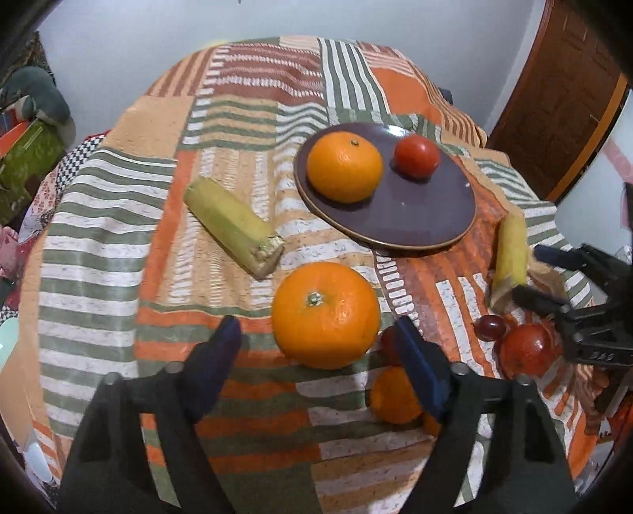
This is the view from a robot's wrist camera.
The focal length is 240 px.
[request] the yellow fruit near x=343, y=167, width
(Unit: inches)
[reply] 2.5 in
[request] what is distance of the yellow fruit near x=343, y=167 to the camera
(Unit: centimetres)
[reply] 18.2 cm
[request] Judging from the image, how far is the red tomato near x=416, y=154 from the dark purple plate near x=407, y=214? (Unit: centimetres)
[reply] 6.7 cm
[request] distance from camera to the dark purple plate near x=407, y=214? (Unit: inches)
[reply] 8.4 in
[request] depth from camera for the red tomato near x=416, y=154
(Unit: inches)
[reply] 8.6 in
